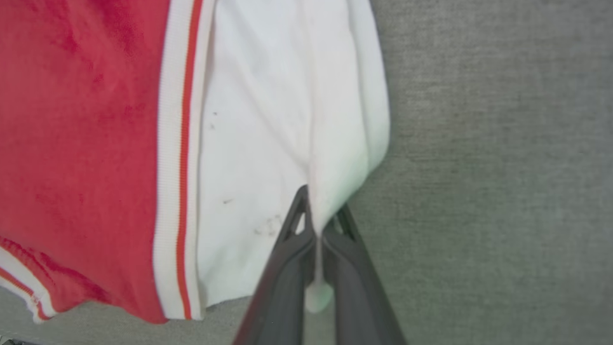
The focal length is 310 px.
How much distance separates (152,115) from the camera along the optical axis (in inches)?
5.24

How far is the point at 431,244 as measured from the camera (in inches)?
4.55

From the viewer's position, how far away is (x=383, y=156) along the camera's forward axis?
0.115m

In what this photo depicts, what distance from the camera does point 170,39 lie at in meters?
0.123

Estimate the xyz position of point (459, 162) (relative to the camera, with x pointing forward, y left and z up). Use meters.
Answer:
(0.111, -0.056, 0.004)

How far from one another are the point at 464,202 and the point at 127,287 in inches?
6.06

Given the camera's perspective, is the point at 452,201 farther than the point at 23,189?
No

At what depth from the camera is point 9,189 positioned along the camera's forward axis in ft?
0.504

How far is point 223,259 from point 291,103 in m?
0.073

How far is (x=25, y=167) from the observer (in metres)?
0.151

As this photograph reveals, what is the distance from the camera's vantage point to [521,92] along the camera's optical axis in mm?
105

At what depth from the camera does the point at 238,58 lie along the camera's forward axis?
120 mm

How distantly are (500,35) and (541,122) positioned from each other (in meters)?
0.034

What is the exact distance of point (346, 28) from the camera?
4.20 inches

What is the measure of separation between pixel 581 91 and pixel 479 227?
58mm

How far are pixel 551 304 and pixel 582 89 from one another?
7.9 centimetres

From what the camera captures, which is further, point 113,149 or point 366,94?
point 113,149

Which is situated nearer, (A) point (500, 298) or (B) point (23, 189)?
(A) point (500, 298)

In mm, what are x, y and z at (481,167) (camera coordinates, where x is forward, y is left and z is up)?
(109, -63, 2)

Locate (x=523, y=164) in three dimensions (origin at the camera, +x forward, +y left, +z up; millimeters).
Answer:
(107, -77, 3)

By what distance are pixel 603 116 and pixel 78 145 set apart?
0.693 feet
